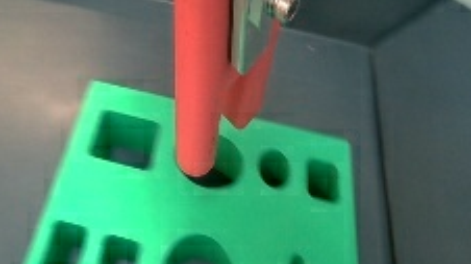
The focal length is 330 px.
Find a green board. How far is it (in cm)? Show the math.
Position in the image: (274, 217)
Edge pixels: (40, 222), (353, 222)
Apparent size = 353 - 40 = 313 px
True size ~ 23.5 cm
Depth = focal length * true size / apparent size = 330 * 23.5 / 313 = 24.8 cm
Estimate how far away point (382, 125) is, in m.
0.34
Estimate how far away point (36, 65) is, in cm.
36.2
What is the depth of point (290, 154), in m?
0.27
